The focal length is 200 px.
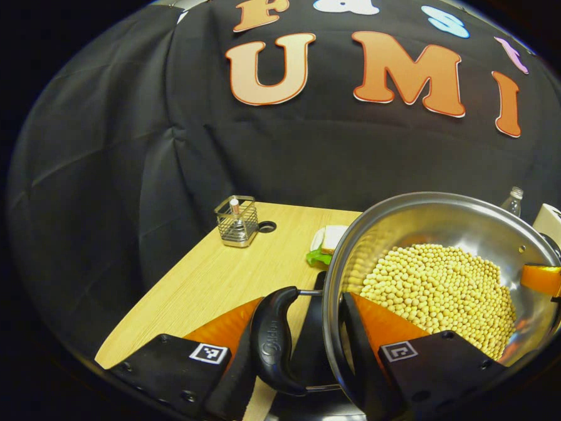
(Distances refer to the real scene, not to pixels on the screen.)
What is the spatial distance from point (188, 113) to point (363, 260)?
763mm

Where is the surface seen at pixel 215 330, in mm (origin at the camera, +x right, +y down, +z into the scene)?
(-36, 72, 85)

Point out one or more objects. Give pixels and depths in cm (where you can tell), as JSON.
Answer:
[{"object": "steel pot", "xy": [439, 200], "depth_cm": 17.1}, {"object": "wire basket", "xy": [236, 221]}, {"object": "dark induction cooktop", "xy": [312, 327], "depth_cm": 22.6}, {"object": "plate", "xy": [316, 241]}, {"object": "wooden table", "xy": [195, 287], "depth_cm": 36.1}]

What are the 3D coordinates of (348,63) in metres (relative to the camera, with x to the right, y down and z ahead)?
(0.186, -0.493, 0.409)

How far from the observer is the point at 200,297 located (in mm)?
338

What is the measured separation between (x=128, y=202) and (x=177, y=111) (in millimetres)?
403

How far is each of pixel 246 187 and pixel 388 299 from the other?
28.56 inches

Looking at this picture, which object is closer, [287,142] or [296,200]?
[287,142]

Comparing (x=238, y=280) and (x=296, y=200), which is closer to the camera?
(x=238, y=280)

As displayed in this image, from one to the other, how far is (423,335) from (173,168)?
2.626 feet

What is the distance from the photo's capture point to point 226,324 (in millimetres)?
93

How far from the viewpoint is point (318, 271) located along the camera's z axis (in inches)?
15.36

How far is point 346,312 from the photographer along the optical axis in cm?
10.4

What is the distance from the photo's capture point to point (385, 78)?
0.397m

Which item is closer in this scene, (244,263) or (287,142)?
(244,263)

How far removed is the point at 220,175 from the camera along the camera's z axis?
30.94 inches

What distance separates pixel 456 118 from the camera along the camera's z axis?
1.212 feet

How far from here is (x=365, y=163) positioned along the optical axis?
0.587m
